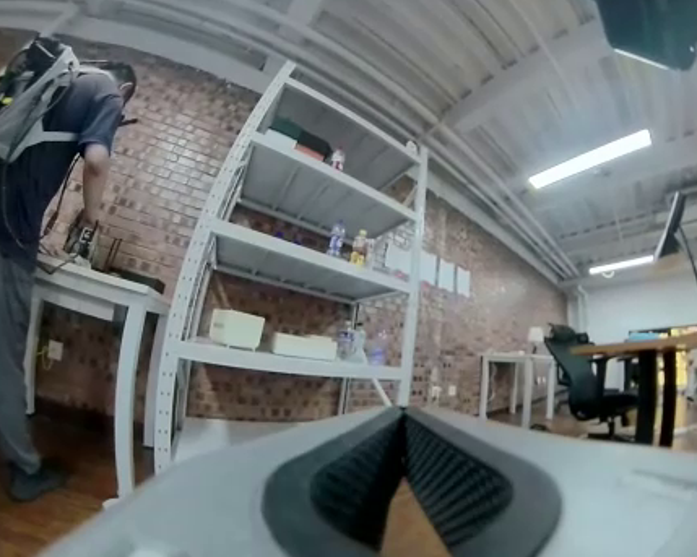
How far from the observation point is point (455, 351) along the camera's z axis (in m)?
2.102

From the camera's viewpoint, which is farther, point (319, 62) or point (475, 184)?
point (475, 184)

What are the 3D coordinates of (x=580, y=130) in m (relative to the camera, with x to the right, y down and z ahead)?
(2.214, -1.516, 1.557)

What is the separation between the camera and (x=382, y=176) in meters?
1.636

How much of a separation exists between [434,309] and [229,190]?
1.813 metres

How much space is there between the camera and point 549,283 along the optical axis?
11.996 ft

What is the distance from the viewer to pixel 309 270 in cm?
120.5

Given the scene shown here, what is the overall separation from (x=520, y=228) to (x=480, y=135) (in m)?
1.474

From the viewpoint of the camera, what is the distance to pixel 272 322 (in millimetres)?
1427

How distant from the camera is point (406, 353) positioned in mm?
1106

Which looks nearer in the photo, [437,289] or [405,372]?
[405,372]

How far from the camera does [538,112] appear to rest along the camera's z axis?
1618 millimetres

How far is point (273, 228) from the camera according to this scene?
1.539m

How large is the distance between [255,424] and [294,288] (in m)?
0.807

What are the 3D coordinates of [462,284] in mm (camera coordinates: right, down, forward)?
(1149, 62, 2307)

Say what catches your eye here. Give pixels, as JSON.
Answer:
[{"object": "standing person", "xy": [17, 250]}]

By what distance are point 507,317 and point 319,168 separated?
2849 mm

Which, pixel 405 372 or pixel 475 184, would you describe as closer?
pixel 405 372
